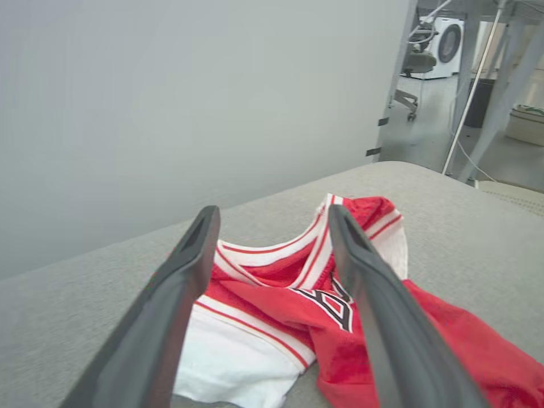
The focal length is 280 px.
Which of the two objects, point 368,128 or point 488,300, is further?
point 368,128

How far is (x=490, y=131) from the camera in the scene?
3.954ft

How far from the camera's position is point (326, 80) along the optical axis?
653 millimetres

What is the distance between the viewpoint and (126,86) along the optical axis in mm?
466

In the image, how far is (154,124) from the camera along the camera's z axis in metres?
0.523

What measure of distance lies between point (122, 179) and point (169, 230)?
219mm

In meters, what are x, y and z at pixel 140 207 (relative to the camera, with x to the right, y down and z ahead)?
(-0.288, 0.006, 0.596)

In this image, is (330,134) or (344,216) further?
(330,134)

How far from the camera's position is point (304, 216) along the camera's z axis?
1.442ft

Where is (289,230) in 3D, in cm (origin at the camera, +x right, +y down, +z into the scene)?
(2.5, 3.8, 40.6)

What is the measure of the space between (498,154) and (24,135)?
7.118ft

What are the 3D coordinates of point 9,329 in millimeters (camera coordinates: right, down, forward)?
(-265, 128, 263)

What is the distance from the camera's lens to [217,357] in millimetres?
214

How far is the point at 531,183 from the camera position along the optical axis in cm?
138.8

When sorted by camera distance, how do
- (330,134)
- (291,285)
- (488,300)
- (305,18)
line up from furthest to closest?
1. (330,134)
2. (305,18)
3. (488,300)
4. (291,285)

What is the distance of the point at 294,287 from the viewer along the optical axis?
28.4 centimetres

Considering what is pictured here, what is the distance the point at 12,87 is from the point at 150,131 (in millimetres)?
214

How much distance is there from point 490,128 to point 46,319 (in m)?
1.565

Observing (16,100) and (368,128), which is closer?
(16,100)

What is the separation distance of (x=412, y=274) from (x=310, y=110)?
1.538ft

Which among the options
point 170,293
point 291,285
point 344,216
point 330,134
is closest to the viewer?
point 170,293

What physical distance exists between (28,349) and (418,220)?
0.509 m

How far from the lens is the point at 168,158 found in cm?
57.0
